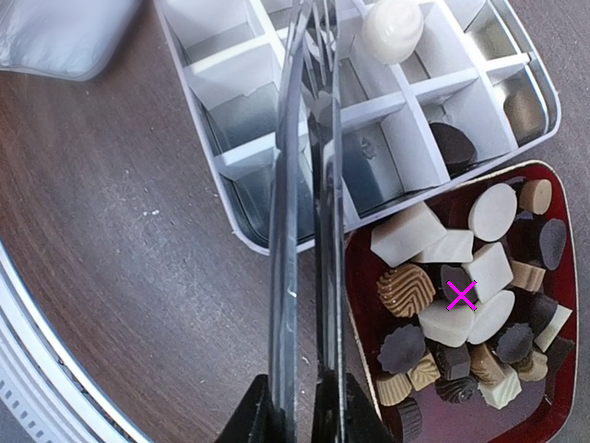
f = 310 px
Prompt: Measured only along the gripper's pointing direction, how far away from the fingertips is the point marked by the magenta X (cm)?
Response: 6.8 centimetres.

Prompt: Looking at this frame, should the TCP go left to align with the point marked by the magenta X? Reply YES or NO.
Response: NO.

